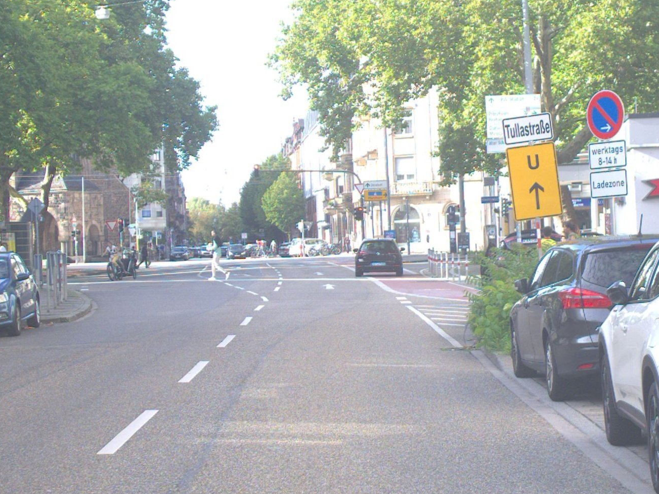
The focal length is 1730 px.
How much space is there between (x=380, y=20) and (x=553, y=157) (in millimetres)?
34201

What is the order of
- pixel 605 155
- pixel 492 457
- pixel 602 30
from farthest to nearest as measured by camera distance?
1. pixel 602 30
2. pixel 605 155
3. pixel 492 457

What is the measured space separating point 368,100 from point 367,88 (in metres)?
2.43

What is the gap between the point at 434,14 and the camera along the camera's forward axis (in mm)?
55275

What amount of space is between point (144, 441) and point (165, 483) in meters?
2.31

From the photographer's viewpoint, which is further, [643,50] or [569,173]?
[643,50]

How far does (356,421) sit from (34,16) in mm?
64150

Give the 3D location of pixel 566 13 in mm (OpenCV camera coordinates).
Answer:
(7275, -7142, 53215)

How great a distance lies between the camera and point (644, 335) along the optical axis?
36.4 feet

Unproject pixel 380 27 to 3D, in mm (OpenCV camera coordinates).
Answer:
(1600, -6855, 54370)

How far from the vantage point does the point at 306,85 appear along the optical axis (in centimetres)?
6712

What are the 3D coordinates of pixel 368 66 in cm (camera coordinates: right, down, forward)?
(137, -631, 6095)

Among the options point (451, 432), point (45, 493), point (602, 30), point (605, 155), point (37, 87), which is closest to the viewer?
point (45, 493)

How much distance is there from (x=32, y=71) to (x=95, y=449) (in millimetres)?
65315

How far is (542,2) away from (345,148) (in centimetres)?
1640

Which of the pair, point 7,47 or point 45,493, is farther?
point 7,47

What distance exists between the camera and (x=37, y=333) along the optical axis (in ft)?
98.2

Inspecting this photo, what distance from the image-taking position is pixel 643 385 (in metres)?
11.0

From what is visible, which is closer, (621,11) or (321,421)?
(321,421)

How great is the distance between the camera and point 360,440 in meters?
13.3

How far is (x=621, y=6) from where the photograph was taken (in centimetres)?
5243

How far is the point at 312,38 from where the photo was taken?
61.6 metres

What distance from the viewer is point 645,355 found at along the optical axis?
1102 cm
